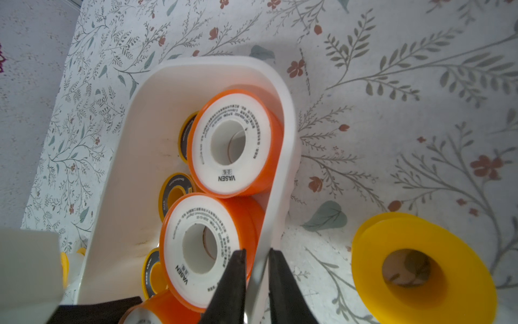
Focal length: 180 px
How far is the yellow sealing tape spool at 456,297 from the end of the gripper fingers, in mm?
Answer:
96
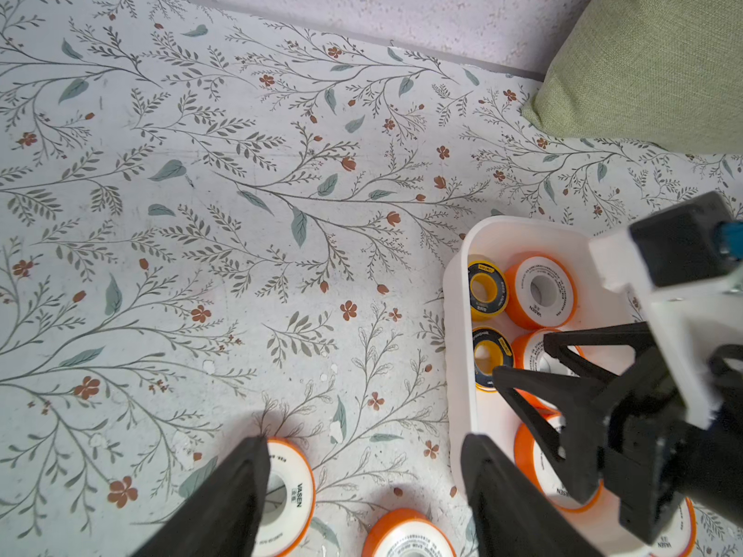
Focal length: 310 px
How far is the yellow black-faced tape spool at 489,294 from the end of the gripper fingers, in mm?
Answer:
246
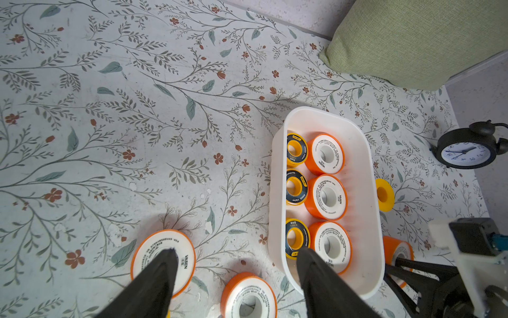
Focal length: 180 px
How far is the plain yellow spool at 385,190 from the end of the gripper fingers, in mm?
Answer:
364
